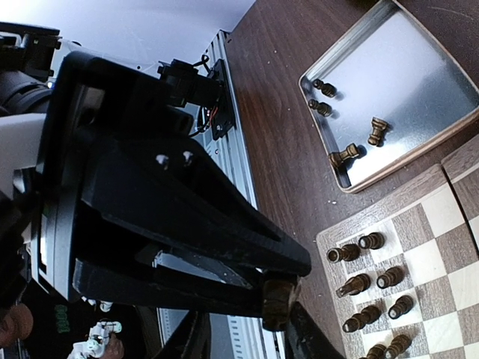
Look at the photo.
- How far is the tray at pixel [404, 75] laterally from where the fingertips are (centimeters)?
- 15.9 cm to the right
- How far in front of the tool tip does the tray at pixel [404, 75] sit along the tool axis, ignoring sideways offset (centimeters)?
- approx. 16.7 cm
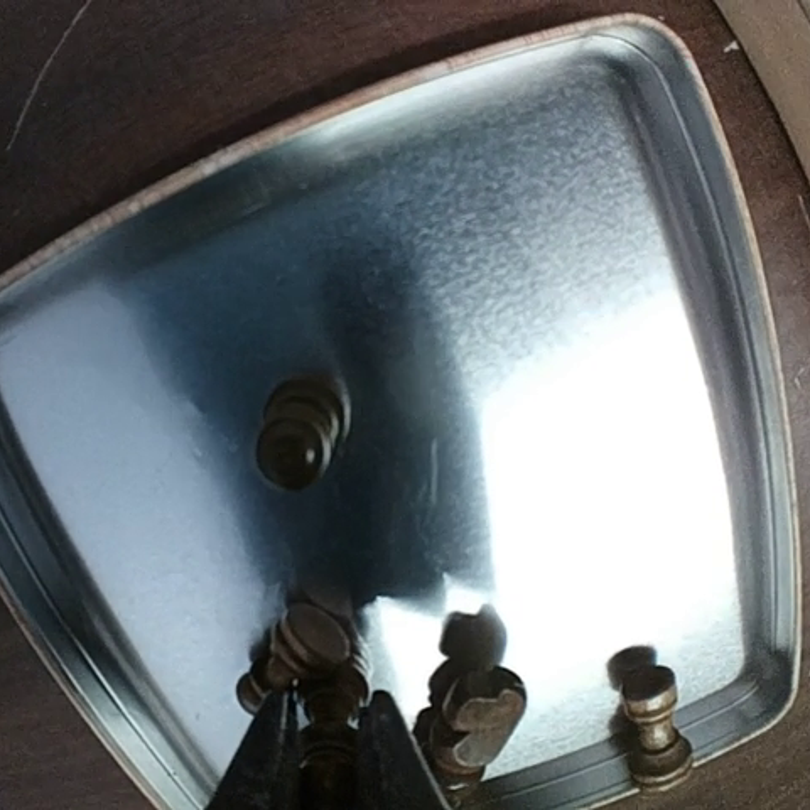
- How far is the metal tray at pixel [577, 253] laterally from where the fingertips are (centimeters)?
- 4.6 cm to the right
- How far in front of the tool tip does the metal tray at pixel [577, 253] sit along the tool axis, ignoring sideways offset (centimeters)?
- approx. 3.6 cm
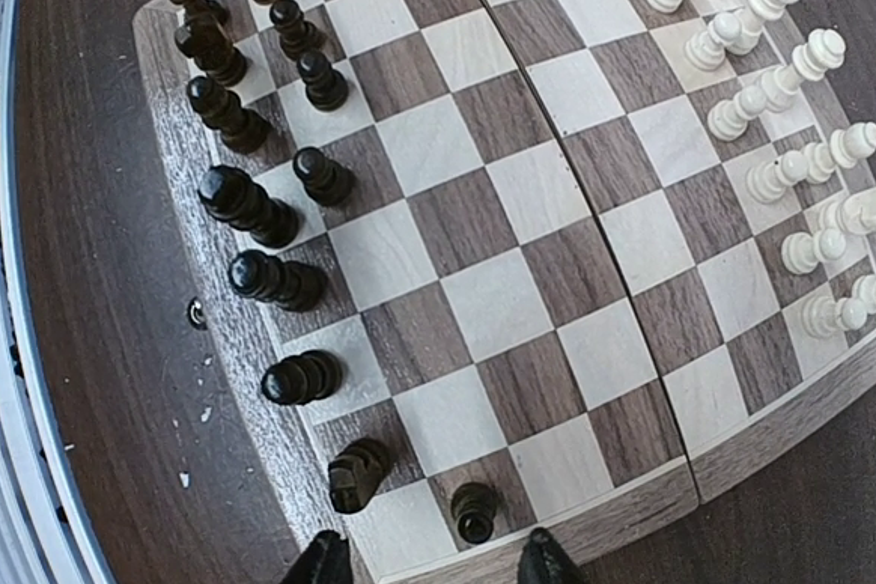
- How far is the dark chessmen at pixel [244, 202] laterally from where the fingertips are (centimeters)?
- 5.1 cm to the left
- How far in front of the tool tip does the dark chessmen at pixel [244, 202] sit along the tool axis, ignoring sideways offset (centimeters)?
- approx. 6.7 cm
